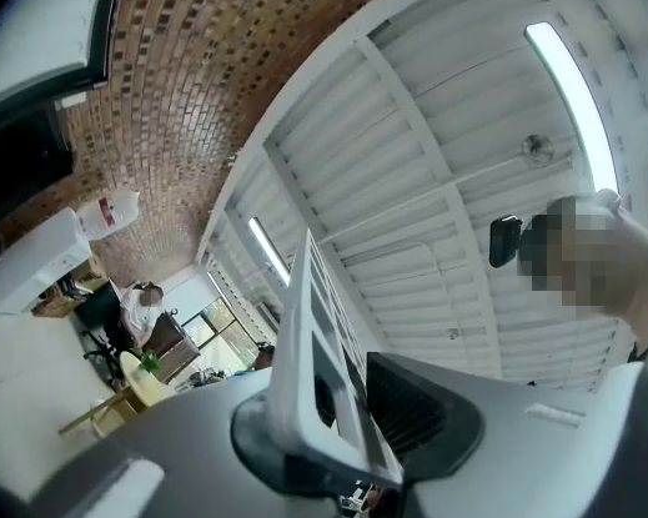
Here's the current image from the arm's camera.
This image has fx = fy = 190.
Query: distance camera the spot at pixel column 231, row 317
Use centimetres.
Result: 487.3
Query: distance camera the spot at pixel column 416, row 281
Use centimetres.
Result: 189.2
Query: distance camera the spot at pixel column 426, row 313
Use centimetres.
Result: 199.8
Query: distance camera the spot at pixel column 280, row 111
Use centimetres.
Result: 154.0
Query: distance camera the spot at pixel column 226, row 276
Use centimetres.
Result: 445.0
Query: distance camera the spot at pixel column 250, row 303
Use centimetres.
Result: 443.7
